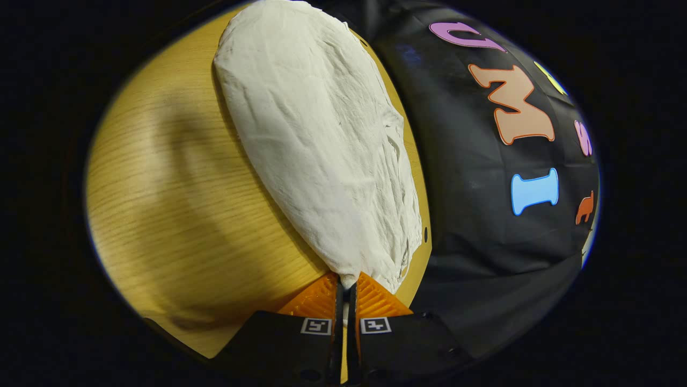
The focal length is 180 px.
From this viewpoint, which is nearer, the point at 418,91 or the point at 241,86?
the point at 241,86

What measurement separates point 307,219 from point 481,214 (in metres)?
0.73

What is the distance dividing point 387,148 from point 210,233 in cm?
21.3

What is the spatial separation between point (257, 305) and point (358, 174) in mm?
157

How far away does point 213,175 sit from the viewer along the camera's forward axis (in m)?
0.07

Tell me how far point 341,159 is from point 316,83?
9.4cm

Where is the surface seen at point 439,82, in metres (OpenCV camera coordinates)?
(0.397, -0.550, 0.479)

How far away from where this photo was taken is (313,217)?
0.11 meters

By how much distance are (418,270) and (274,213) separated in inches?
19.94

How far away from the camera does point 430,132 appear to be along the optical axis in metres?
0.60

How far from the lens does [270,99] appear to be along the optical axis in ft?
0.28

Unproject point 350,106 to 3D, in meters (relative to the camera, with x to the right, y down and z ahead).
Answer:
(0.007, -0.116, 0.168)

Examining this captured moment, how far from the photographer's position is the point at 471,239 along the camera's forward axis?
590mm

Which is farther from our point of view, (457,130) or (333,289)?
(457,130)

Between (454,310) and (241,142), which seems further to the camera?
(454,310)

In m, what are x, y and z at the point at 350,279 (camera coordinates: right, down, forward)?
(0.004, 0.070, 0.117)

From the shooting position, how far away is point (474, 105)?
1.405 ft

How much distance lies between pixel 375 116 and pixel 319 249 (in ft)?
0.60

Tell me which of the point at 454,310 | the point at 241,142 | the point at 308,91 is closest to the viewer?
the point at 241,142

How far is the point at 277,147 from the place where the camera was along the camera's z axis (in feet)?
0.30

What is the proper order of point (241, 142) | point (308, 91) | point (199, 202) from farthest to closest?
point (308, 91), point (241, 142), point (199, 202)

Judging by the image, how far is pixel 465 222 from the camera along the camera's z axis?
1.966ft

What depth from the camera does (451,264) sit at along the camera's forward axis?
2.207ft
